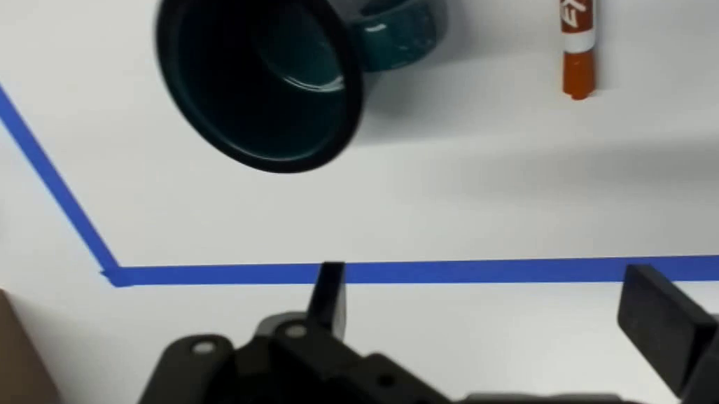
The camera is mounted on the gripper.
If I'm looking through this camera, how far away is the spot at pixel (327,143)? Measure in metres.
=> It's about 0.257m away.
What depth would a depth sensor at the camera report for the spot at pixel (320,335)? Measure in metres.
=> About 0.113m from the camera.
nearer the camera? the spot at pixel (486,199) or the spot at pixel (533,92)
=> That's the spot at pixel (533,92).
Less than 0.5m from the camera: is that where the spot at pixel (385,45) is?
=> Yes
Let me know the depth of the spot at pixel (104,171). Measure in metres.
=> Close to 0.443m.
